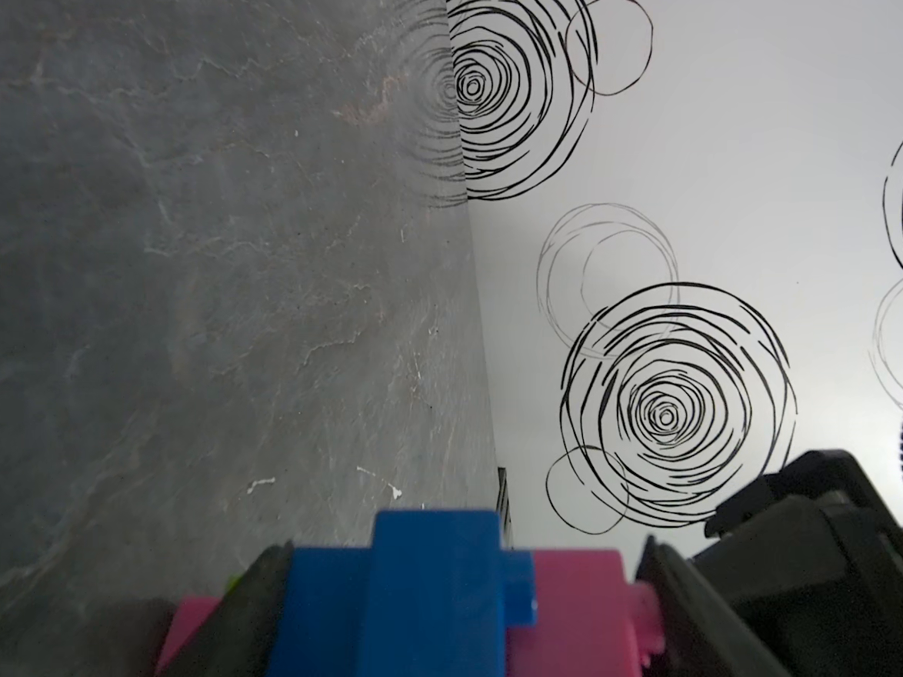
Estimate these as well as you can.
[request] Quick one: fingertip distance to the blue brick at [409, 615]? No need to be exact.
[reply] The blue brick at [409, 615] is 3 cm away.
